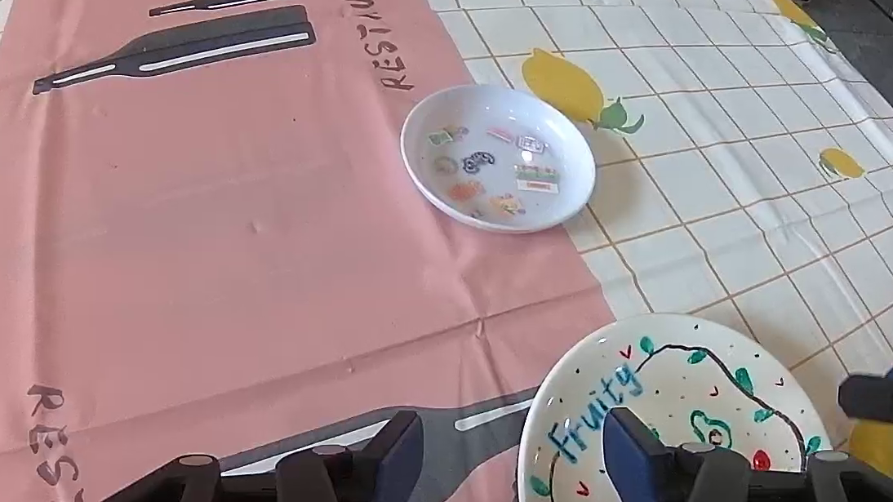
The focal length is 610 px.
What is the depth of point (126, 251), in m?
0.236
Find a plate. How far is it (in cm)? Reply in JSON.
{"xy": [673, 387], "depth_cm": 25.3}
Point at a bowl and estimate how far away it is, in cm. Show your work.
Location: (499, 169)
Endpoints: (400, 145), (596, 171)
Span in the image = √((596 - 400)² + (171 - 145)²) = 198 px
Real span ≈ 10.1 cm
Depth = focal length × real span / span in the image = 610 × 10.1 / 198 = 31.1 cm
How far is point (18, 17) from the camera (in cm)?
29.3
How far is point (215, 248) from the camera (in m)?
0.249
